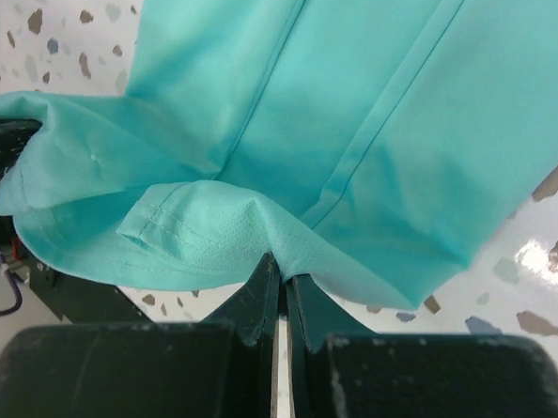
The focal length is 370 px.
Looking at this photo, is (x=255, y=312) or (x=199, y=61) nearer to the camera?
(x=255, y=312)

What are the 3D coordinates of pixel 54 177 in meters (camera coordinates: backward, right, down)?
(-0.171, -0.103, -0.015)

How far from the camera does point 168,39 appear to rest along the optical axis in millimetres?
244

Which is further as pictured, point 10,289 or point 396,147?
point 10,289

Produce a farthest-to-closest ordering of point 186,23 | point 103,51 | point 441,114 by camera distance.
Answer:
point 103,51 > point 186,23 > point 441,114

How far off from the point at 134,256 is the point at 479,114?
6.71 inches

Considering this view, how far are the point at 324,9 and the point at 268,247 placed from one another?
132 mm

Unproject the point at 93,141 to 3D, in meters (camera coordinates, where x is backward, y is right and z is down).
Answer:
(-0.185, -0.092, -0.033)

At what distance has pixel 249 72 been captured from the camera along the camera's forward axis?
225 mm

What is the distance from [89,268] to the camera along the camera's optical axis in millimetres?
164

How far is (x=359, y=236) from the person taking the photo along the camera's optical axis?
0.216 m

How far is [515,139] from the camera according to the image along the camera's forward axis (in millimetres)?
166

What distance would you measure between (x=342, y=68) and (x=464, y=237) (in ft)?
0.359

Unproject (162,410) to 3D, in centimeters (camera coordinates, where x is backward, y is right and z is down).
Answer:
(-2.9, -0.9, 1.6)

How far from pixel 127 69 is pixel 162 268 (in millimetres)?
184

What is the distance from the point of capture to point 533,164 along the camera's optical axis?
0.542ft

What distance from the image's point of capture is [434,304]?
0.211 metres

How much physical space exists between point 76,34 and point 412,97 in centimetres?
26.2

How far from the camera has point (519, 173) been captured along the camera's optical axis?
169 millimetres

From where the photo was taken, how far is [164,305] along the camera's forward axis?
34.7 cm

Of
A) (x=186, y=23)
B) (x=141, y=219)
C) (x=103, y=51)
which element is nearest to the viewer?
(x=141, y=219)

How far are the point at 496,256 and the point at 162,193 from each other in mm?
167

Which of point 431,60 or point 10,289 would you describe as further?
point 10,289
